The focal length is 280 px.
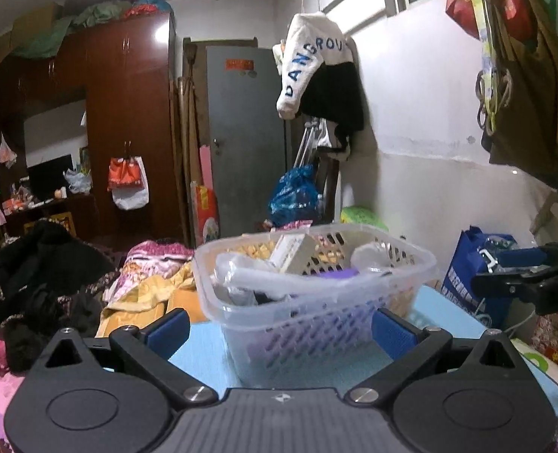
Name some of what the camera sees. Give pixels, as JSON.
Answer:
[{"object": "clear plastic basket", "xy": [318, 307]}]

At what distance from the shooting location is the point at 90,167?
224.8 centimetres

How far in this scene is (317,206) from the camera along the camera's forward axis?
174.0 centimetres

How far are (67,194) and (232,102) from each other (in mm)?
1824

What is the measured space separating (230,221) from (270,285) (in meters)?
2.608

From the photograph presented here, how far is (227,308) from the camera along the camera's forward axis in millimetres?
230

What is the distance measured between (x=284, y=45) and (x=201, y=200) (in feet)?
5.244

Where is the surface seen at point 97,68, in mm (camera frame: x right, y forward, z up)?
(-1577, 1783, 1420)

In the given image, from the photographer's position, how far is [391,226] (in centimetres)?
129.5

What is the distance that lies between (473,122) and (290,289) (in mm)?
893

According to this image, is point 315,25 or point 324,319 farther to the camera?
point 315,25

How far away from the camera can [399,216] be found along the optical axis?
4.006 ft

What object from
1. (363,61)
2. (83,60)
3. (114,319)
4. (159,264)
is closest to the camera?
(114,319)

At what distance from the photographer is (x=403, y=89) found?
105.0cm

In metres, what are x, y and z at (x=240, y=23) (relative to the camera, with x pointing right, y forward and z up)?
(-0.420, 2.477, 2.245)

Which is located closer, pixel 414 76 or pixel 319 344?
pixel 319 344

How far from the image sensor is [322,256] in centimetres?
44.9

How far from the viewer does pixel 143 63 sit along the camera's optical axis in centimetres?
191.3
